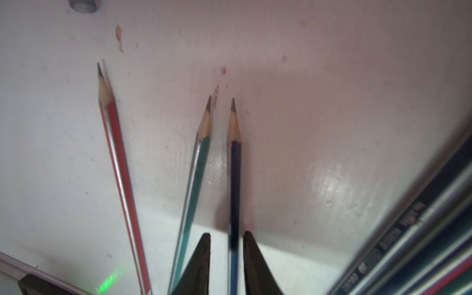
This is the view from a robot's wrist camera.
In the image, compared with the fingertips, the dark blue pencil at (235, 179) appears higher.
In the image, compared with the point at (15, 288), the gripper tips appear higher.
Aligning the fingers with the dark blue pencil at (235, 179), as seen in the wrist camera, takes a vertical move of 0.035 m up.
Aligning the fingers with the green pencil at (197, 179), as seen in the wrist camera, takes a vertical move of 0.030 m up.
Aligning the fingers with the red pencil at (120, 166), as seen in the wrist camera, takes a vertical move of 0.030 m up.
